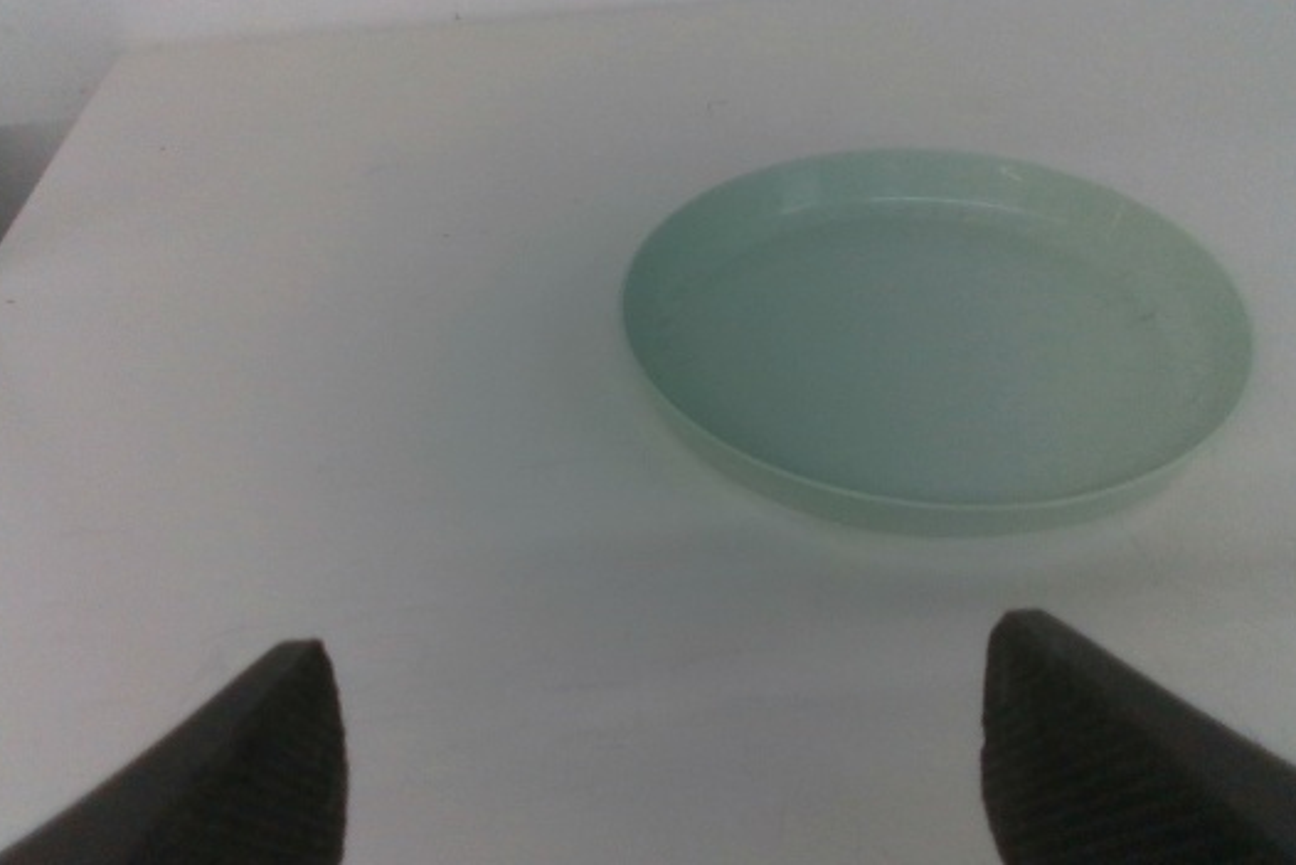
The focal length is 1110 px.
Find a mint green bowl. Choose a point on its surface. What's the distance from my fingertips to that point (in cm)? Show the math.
Where the fingertips would meet: at (670, 712), depth ~ 11.9 cm
Mint green bowl: at (942, 338), depth ~ 35.9 cm
Ahead = object depth - fingertip depth = 35.9 - 11.9 = 24.0 cm
Right of the fingertips ~ 9.6 cm
Down from the fingertips ~ -5.8 cm
Total distance = sqrt(ahead**2 + right**2 + down**2) = sqrt(24.0**2 + 9.6**2 + (-5.8)**2) = 26.5 cm
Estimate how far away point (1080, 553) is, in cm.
29.2
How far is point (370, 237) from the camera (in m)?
0.43
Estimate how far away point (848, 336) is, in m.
0.36
